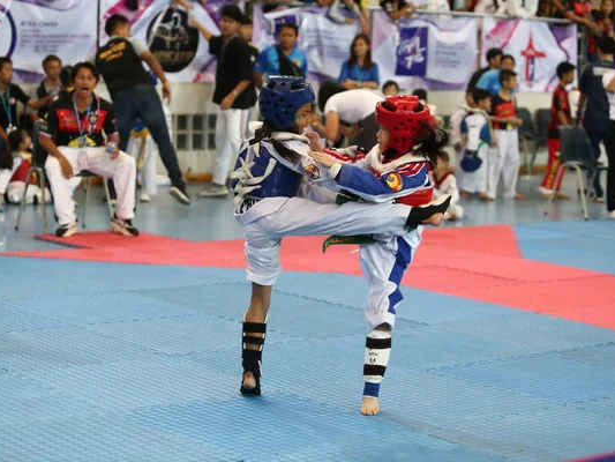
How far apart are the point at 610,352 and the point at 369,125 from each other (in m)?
3.85

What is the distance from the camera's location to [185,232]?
414 inches

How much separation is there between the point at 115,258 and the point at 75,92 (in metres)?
1.82

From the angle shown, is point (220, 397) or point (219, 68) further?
point (219, 68)

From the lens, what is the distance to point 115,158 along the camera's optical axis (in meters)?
10.1

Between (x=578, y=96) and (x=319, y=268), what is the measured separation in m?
7.65

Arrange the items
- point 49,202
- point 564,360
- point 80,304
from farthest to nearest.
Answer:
point 49,202
point 80,304
point 564,360

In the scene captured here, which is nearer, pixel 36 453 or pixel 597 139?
pixel 36 453

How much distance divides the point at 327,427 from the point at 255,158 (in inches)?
48.9

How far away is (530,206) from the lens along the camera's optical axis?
1343 cm

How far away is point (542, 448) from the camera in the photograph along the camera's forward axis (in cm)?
458

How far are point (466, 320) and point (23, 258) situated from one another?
376 centimetres

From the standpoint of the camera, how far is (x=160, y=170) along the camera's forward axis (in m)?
14.2

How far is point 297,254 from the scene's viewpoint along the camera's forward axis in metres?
9.56

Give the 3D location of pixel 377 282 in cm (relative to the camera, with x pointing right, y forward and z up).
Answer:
(31, 494, -23)

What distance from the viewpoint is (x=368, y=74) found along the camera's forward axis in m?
14.0

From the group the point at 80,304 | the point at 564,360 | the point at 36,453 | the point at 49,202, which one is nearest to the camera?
the point at 36,453

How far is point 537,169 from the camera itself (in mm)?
17797

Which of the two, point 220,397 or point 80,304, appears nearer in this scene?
point 220,397

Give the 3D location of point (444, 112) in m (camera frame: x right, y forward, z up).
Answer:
(2.03, 16.33, 1.74)

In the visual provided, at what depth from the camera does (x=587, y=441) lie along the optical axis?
15.4ft

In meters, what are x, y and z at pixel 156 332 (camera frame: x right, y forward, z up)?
(-0.89, 6.56, -0.60)

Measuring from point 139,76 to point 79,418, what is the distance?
714cm
